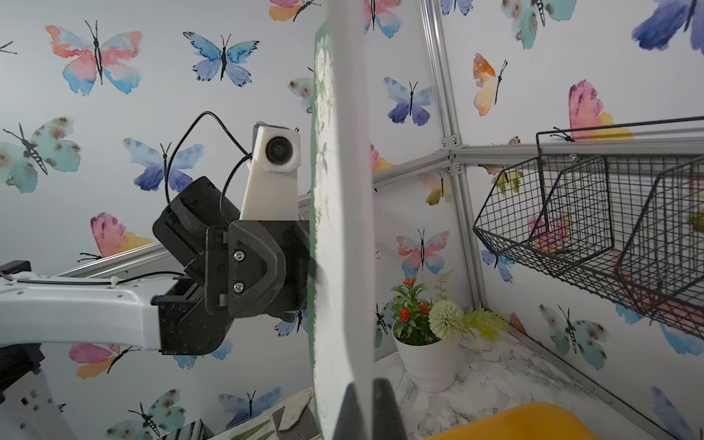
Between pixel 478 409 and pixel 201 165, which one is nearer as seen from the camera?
pixel 478 409

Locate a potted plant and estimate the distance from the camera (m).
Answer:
(426, 330), 0.618 m

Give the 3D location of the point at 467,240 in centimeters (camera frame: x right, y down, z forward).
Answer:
(29.7, 4.8, 83.5)

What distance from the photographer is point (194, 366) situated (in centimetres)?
73.9

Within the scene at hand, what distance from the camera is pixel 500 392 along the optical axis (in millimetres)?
601

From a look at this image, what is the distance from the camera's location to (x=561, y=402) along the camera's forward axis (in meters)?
0.534

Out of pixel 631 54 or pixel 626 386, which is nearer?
pixel 631 54

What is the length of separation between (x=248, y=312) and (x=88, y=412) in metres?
0.741

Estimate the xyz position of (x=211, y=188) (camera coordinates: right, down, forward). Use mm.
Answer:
(-128, -27, 305)

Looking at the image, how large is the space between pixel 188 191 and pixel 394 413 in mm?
268

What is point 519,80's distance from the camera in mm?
557

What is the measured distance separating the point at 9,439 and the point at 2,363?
71 mm

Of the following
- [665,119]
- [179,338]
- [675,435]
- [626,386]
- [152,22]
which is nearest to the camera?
[179,338]

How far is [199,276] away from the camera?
0.311 meters

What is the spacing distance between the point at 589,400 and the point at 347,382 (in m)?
0.622

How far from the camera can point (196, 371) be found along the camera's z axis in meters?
0.742

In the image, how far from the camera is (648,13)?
1.178 feet

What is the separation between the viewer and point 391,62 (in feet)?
2.413
